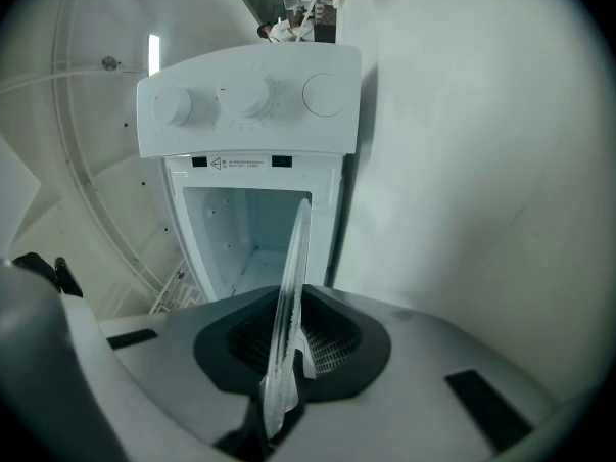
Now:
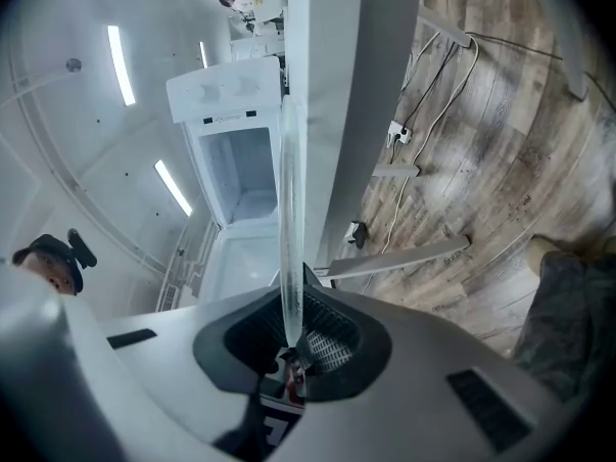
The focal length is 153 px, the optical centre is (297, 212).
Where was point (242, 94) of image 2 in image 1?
[269, 117]
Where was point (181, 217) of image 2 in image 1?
hidden
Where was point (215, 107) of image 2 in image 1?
[208, 139]
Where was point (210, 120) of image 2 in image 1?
[204, 161]
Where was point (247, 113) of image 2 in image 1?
[274, 160]
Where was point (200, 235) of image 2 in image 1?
hidden
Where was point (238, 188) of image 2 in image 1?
[248, 246]
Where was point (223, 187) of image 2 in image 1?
[224, 252]
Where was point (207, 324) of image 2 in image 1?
on the gripper
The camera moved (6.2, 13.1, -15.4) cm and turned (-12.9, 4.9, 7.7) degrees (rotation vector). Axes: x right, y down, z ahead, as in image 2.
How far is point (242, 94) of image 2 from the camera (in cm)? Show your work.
In image 1: (269, 117)
Lens distortion: too large to triangulate
Estimated depth: about 24.5 cm
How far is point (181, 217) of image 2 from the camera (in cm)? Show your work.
In image 1: hidden, so can't triangulate
Estimated depth: about 314.6 cm
